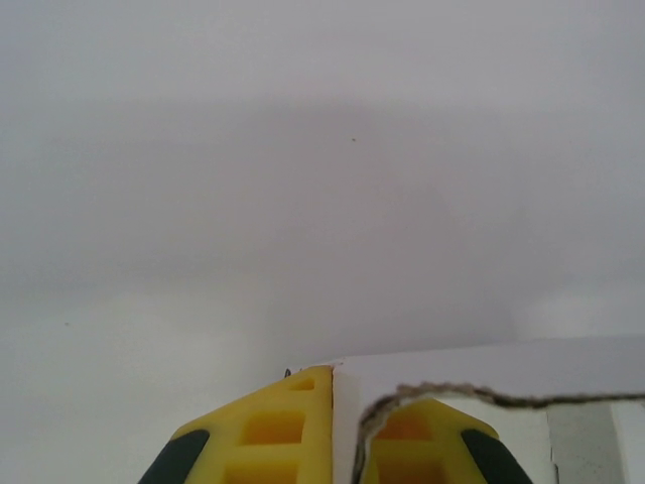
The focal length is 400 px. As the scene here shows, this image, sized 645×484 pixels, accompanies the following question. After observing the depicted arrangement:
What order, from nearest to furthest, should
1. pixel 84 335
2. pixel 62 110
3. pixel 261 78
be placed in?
pixel 84 335 → pixel 62 110 → pixel 261 78

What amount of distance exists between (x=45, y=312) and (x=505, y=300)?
27.5 cm

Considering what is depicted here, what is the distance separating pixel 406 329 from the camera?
0.24 m

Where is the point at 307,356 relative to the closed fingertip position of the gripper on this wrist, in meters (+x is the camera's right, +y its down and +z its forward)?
(-0.008, 0.031, 0.135)

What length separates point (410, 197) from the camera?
27.3 cm

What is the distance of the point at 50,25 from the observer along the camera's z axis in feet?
0.86

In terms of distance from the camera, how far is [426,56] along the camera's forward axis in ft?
1.04

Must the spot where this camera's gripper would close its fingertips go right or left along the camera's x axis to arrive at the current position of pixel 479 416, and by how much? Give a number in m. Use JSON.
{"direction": "right", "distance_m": 0.094}

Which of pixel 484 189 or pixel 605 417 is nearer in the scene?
pixel 605 417

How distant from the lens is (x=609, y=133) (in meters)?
0.33

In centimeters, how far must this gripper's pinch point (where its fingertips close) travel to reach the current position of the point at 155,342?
15.4

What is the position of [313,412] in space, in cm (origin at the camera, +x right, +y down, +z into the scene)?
(-0.1, 3.0, 7.0)

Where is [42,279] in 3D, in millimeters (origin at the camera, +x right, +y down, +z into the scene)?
(-151, 21, 214)

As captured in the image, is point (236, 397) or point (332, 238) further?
point (332, 238)

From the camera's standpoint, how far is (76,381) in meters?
0.20

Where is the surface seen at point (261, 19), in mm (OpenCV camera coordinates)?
(-44, -169, 298)

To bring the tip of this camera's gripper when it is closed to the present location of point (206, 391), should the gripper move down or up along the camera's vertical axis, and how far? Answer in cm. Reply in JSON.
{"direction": "down", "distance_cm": 4.6}

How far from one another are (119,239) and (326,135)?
0.489 feet

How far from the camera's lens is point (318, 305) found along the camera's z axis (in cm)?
23.8

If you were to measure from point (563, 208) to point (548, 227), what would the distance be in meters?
0.02

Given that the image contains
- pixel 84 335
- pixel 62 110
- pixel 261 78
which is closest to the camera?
pixel 84 335

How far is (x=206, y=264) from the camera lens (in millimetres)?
233

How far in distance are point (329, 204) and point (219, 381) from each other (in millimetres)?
126

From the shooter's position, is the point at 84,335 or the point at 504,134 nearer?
the point at 84,335

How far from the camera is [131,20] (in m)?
0.28

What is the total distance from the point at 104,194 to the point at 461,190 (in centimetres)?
23.5

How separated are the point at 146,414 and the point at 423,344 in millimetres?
161
